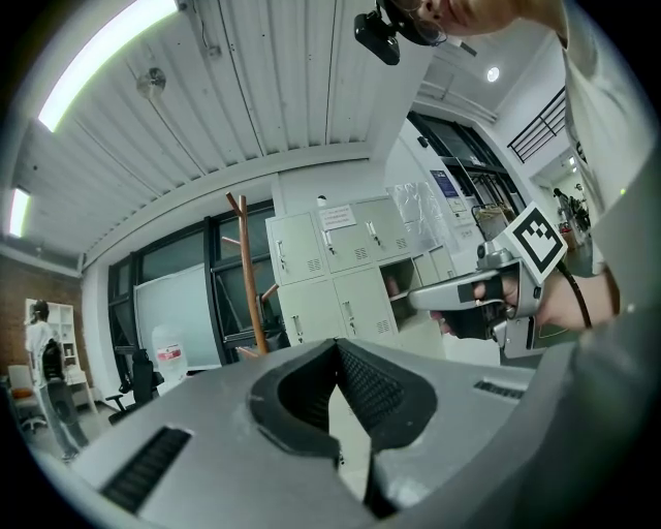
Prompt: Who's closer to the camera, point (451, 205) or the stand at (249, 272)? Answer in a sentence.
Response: Looking at point (451, 205) and the stand at (249, 272), what sits nearer the lens is the stand at (249, 272).

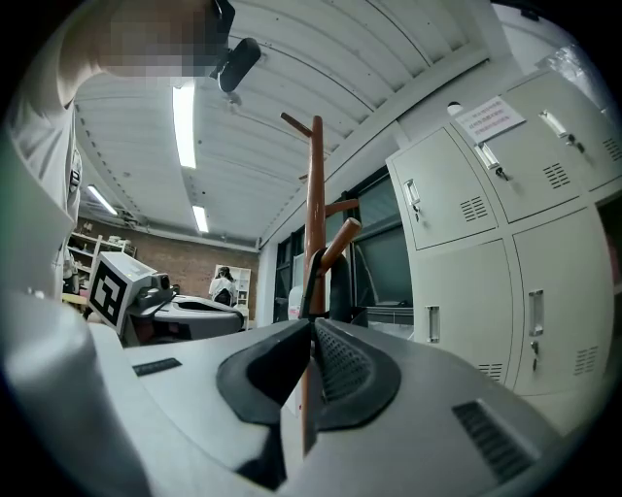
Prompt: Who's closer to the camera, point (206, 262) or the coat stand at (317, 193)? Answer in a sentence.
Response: Looking at point (206, 262) and the coat stand at (317, 193), what sits nearer the lens is the coat stand at (317, 193).

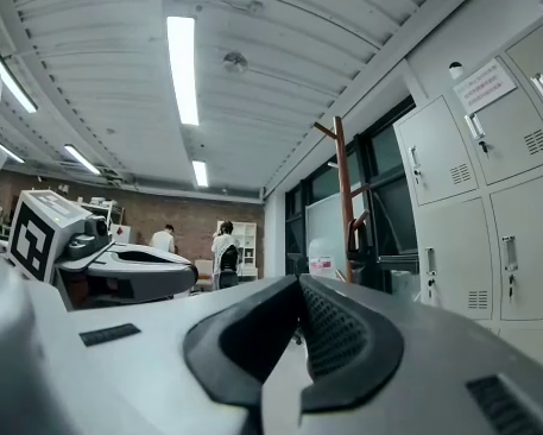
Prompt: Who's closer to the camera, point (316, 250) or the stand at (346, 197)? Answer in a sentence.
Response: Looking at point (316, 250) and the stand at (346, 197), what sits nearer the lens is the stand at (346, 197).

